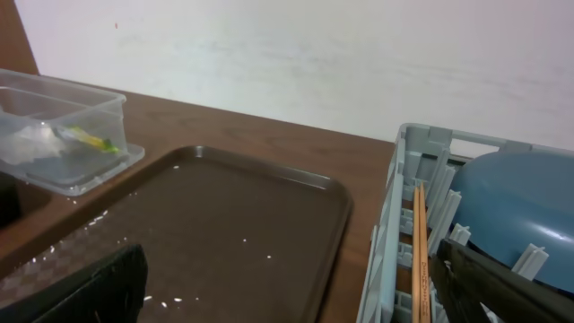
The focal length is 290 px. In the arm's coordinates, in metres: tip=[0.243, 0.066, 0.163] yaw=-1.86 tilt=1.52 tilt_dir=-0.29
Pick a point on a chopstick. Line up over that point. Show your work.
Chopstick: at (415, 297)
Where the gripper would land: below the picture
Error right in the picture ≈ 0.122 m
Error up in the picture ≈ 0.107 m
Picture right, in the arm's axes = (cos(yaw), sin(yaw)) = (cos(-1.86), sin(-1.86)) = (-0.285, -0.958)
Picture up, in the arm's axes = (-sin(yaw), cos(yaw)) = (0.958, -0.285)
Move = error right * picture right + error up * picture up = 0.122 * (-0.285, -0.958) + 0.107 * (0.958, -0.285) = (0.068, -0.147) m
Goal = tip + move = (0.243, 0.066) + (0.068, -0.147) = (0.311, -0.081) m
Distance to move = sqrt(0.068^2 + (-0.147)^2) = 0.162 m
Lined up to begin with (within 0.02 m)? 0.162 >= 0.02, so no
